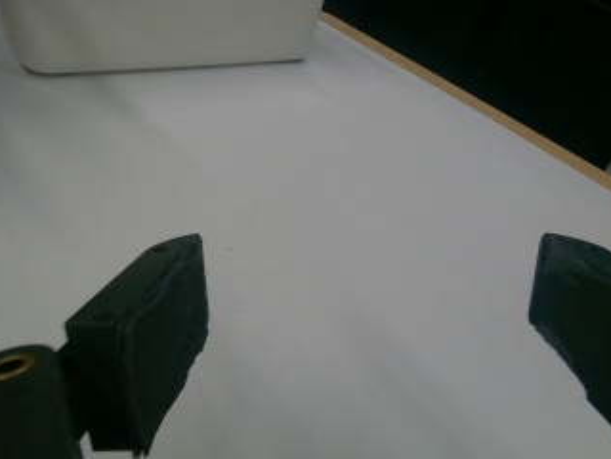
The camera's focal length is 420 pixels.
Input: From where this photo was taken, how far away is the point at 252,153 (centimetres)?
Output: Roughly 29.7 cm from the viewpoint.
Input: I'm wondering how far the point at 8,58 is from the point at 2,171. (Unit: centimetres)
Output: roughly 14.4 cm
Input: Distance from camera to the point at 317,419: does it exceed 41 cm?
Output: no
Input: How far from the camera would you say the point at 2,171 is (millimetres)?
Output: About 235 mm.
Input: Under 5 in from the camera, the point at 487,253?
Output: no
